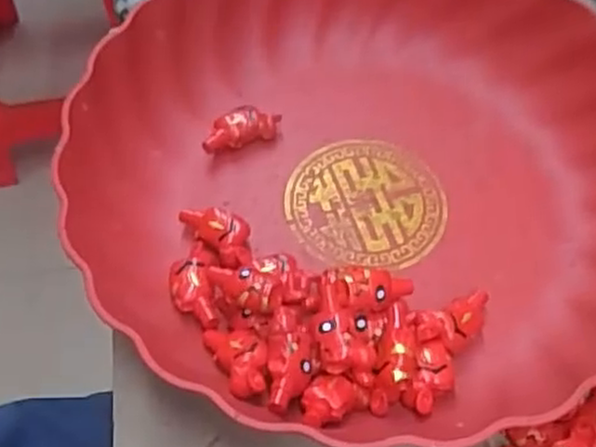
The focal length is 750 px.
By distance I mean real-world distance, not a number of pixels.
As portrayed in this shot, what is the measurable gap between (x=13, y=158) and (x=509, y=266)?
1035mm

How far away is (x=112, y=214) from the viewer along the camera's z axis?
1.033 feet

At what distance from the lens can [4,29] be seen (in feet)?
4.616

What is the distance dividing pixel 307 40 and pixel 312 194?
88 mm

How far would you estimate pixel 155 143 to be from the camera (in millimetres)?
344

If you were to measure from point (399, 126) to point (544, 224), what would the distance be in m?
0.086

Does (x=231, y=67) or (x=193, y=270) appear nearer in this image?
(x=193, y=270)

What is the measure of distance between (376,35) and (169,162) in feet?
0.412

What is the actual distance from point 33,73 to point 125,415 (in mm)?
1200

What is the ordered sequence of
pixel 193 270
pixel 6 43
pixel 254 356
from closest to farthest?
pixel 254 356 → pixel 193 270 → pixel 6 43

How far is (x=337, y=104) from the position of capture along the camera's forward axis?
384 millimetres

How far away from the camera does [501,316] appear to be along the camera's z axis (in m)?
0.308

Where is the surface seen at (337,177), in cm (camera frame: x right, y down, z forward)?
(1.8, -2.1, 34.3)

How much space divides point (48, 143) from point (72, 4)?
32.9 centimetres

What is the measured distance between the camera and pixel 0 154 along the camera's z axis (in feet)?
3.924

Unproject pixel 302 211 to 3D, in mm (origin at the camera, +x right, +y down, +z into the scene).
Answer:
(2, -5, 332)

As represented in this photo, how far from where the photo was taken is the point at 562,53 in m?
0.353

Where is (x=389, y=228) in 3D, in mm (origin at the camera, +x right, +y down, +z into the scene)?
(40, 2, 330)

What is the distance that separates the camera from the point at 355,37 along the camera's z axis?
382 millimetres

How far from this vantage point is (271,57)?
0.374m

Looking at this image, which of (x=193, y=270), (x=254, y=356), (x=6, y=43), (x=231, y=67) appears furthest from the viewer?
(x=6, y=43)

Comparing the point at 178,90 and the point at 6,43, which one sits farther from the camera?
the point at 6,43

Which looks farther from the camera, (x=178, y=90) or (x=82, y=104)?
(x=178, y=90)
